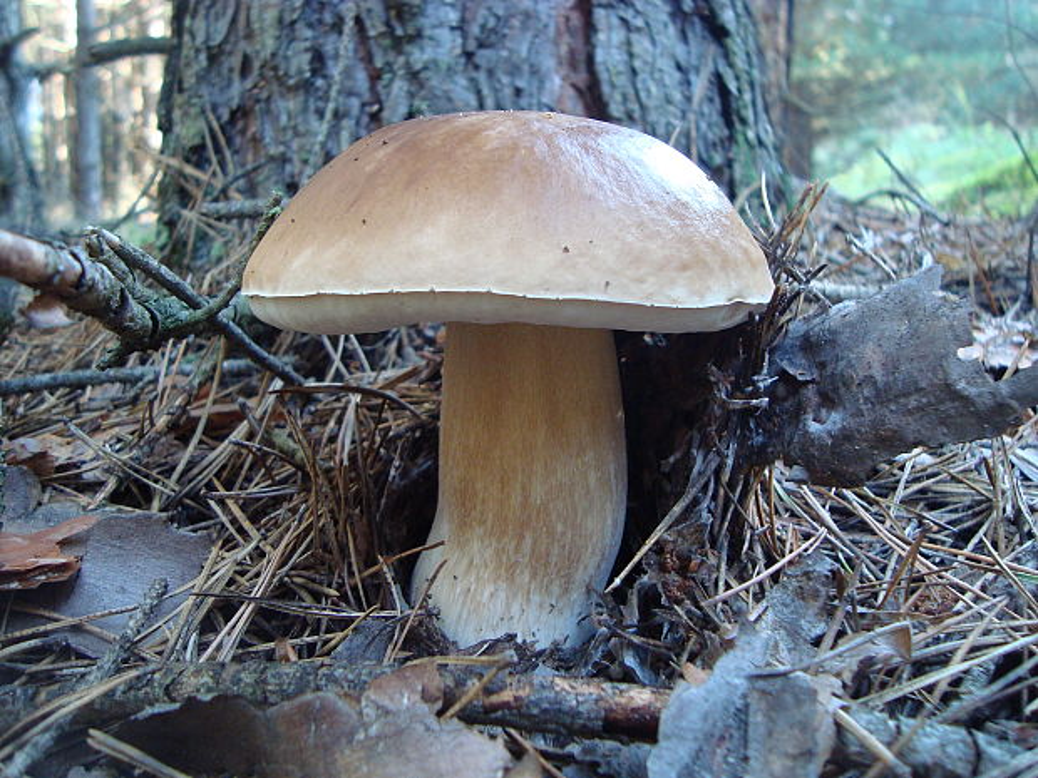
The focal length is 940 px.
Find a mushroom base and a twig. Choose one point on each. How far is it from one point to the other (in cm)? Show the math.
Mushroom base: at (526, 481), depth ≈ 24.8 cm
Twig: at (198, 305), depth ≈ 25.2 cm
Offset across the image ≈ 10.0 cm
Depth offset = 25.2 − 24.8 = 0.4 cm
Straight-line distance = √(offset across the image² + depth offset²) = √(10.0² + 0.4²) = 10.0 cm
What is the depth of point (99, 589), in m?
0.234
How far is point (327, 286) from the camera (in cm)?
19.9
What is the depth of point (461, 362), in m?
0.251
